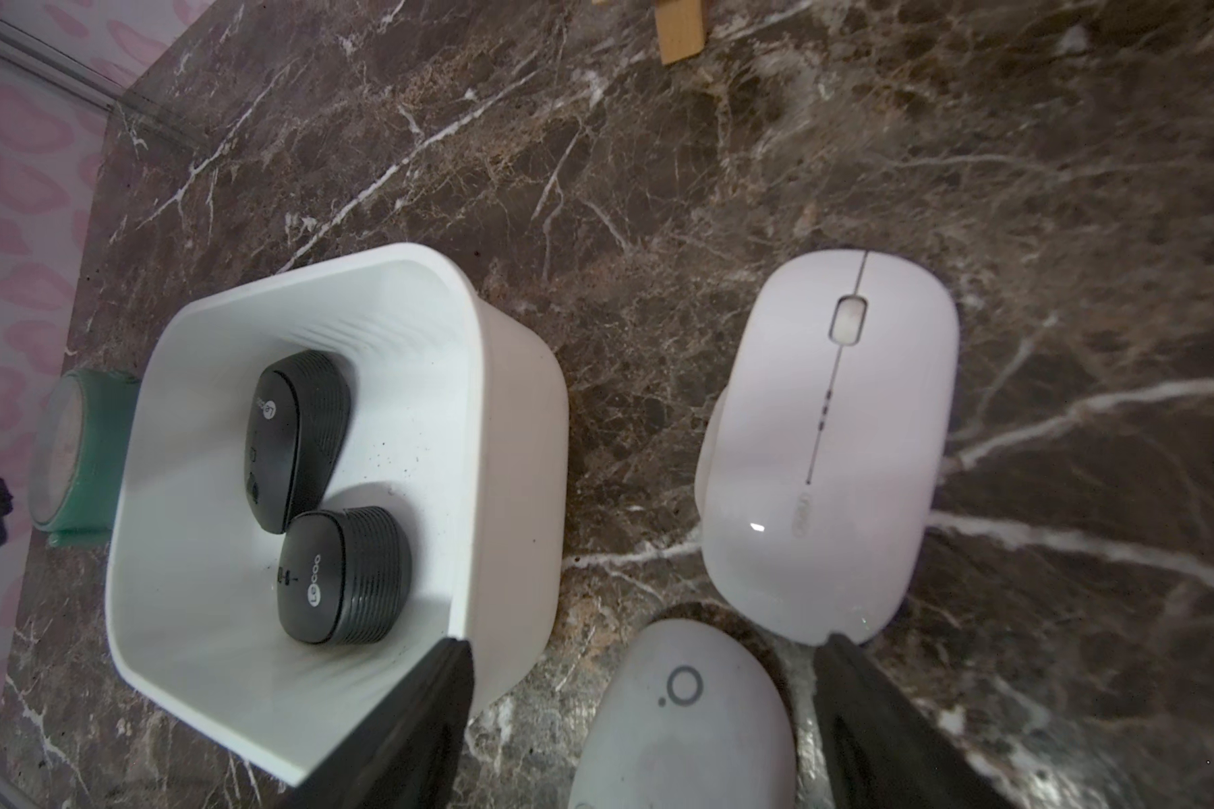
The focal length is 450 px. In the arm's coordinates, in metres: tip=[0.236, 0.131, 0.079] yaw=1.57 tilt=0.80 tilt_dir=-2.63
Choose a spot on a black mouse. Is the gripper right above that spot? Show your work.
Black mouse: pixel (300, 411)
Where the gripper would land: (730, 605)
Offset right in the image ≈ -0.218 m
Offset up in the image ≈ 0.076 m
Image right, in the arm's axes = (cos(yaw), sin(yaw)) = (cos(1.57), sin(1.57)) = (0.001, 1.000)
Image up, in the arm's axes = (-sin(yaw), cos(yaw)) = (-1.000, 0.001)
Move = offset right * image right + offset up * image up = -0.218 * (0.001, 1.000) + 0.076 * (-1.000, 0.001) = (-0.076, -0.218) m
Goal = tip + move = (0.236, 0.131) + (-0.076, -0.218) = (0.160, -0.087) m
Length of the move = sqrt((-0.076)^2 + (-0.218)^2) = 0.231 m
Lined up (within 0.02 m)? 0.231 >= 0.02, so no
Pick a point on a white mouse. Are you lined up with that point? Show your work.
White mouse: pixel (826, 428)
Where the gripper would land: (730, 605)
Offset right in the image ≈ 0.037 m
Offset up in the image ≈ 0.050 m
Image right, in the arm's axes = (cos(yaw), sin(yaw)) = (cos(1.57), sin(1.57)) = (0.001, 1.000)
Image up, in the arm's axes = (-sin(yaw), cos(yaw)) = (-1.000, 0.001)
Move = offset right * image right + offset up * image up = 0.037 * (0.001, 1.000) + 0.050 * (-1.000, 0.001) = (-0.050, 0.037) m
Goal = tip + move = (0.236, 0.131) + (-0.050, 0.037) = (0.186, 0.168) m
Length of the move = sqrt((-0.050)^2 + 0.037^2) = 0.062 m
Lined up (within 0.02 m)? 0.062 >= 0.02, so no
